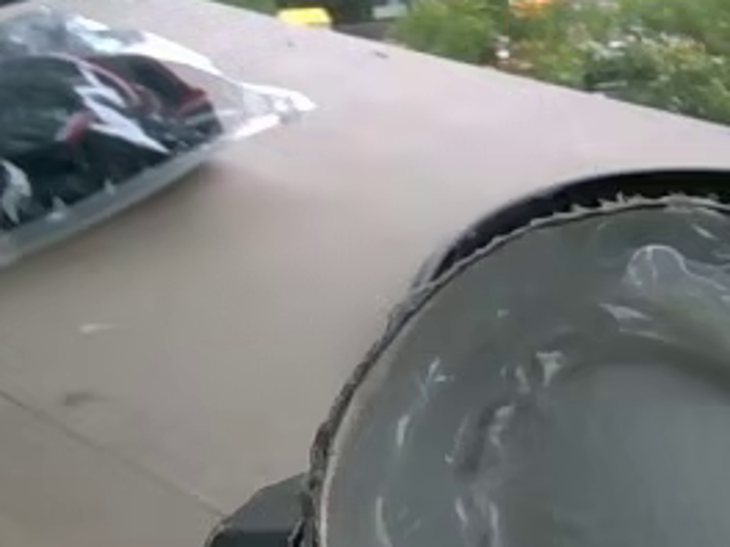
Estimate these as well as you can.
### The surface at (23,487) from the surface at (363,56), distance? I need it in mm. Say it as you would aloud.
three hundred eighty-six millimetres

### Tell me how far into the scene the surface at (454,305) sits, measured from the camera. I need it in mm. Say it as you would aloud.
eighty-three millimetres

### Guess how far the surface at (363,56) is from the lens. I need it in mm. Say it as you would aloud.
six hundred seventy-nine millimetres

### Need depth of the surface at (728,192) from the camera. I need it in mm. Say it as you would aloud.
four hundred forty-four millimetres

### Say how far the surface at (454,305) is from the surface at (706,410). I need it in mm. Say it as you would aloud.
twenty millimetres

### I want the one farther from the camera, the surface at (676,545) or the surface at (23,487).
the surface at (23,487)

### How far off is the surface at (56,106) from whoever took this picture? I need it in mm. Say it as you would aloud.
five hundred thirteen millimetres

